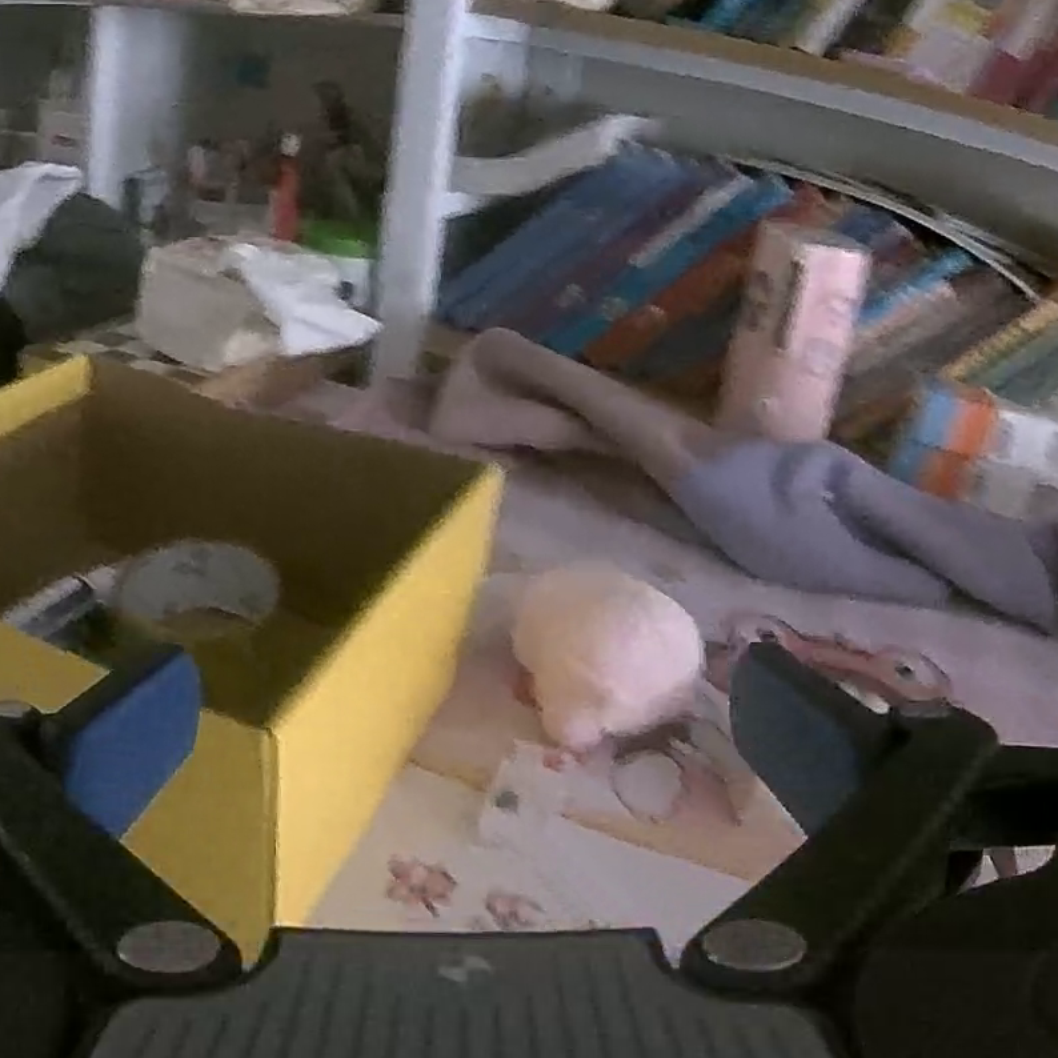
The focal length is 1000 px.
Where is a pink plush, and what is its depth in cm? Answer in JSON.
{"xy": [606, 634], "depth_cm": 44.0}
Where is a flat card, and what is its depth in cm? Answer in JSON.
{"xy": [541, 798], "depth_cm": 40.6}
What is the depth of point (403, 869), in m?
0.378
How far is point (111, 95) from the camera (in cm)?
99.2
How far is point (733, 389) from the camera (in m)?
0.737
